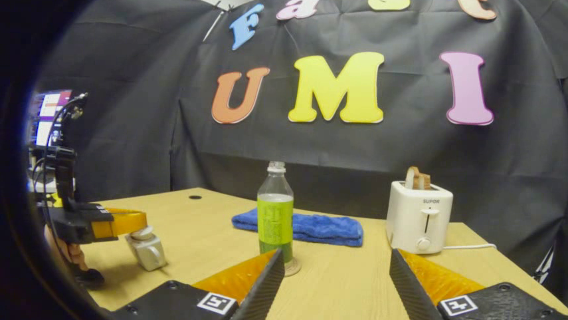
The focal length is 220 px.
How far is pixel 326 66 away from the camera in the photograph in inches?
29.57

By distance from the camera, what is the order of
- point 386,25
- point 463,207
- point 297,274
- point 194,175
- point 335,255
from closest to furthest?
point 297,274
point 335,255
point 463,207
point 386,25
point 194,175

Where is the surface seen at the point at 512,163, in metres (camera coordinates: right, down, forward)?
(0.681, 0.011, 0.359)

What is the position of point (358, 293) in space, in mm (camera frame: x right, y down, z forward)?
(100, 240, 258)

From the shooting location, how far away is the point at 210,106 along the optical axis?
1.04 meters

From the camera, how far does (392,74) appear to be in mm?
607

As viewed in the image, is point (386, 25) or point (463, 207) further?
point (386, 25)

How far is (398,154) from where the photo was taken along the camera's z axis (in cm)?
58.4

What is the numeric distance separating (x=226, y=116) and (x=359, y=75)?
24.67 inches

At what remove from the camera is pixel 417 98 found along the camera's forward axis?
0.55m

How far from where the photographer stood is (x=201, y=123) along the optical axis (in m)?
1.05

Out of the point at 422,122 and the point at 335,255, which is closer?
the point at 335,255

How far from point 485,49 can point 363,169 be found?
70.5 centimetres

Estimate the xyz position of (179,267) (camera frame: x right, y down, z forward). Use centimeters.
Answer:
(-20.9, 21.3, 31.1)

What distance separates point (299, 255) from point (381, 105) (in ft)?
1.86

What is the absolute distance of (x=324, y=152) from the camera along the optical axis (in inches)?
28.10

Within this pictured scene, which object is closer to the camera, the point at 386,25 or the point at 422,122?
the point at 422,122

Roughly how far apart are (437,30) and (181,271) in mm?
1119

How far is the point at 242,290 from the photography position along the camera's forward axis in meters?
0.09

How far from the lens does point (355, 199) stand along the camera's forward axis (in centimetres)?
66.2

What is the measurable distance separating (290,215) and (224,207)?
47.5 centimetres

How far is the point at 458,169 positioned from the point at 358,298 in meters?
0.52

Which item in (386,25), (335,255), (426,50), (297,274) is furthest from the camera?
(386,25)
